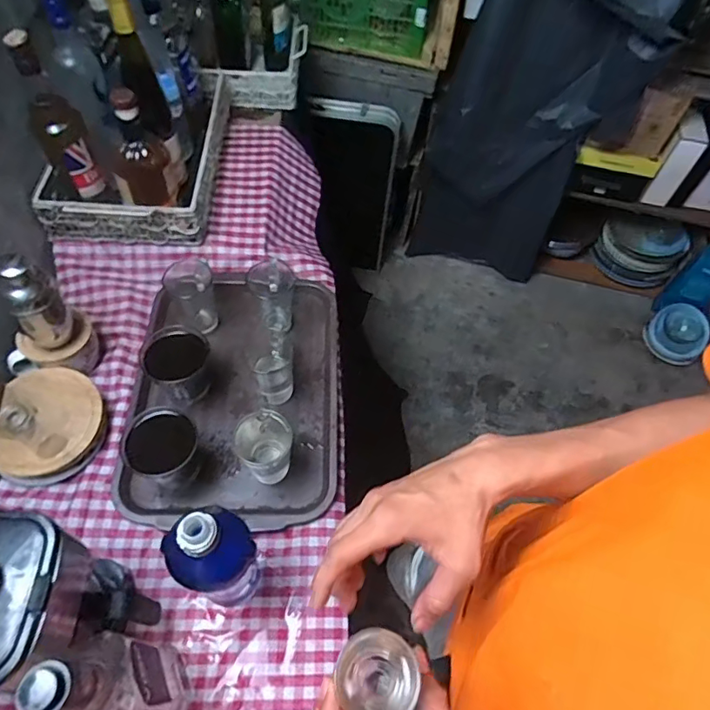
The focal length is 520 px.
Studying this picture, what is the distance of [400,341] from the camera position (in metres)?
1.623

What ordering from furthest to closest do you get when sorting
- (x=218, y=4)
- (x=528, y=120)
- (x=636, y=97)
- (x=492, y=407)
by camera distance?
(x=492, y=407), (x=528, y=120), (x=636, y=97), (x=218, y=4)

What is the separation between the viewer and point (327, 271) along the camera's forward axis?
936 millimetres

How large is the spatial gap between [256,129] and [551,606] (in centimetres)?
100.3

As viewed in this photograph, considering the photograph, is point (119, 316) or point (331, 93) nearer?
point (119, 316)

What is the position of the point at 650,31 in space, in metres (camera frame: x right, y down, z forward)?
(0.614, -0.672, 1.080)

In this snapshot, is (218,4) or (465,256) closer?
(218,4)

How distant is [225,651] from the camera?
2.011 feet

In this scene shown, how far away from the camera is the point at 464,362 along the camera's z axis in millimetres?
1628

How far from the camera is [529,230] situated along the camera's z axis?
166.1 centimetres

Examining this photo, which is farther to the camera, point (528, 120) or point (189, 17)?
point (528, 120)

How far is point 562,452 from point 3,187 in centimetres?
81.7

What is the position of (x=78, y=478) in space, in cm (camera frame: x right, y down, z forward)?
(-37.2, 16.7, 70.0)

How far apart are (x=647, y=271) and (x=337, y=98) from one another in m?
1.139

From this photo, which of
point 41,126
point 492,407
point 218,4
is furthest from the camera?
point 492,407

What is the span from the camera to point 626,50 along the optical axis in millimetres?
1083

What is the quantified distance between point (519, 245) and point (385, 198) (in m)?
0.479

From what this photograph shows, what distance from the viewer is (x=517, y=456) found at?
1.205ft

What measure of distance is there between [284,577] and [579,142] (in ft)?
4.170

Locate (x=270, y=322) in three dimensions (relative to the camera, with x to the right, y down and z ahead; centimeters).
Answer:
(-13.6, -5.2, 83.4)

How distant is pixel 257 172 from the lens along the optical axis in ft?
3.214

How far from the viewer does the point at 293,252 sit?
0.940m

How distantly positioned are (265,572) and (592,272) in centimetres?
154.4
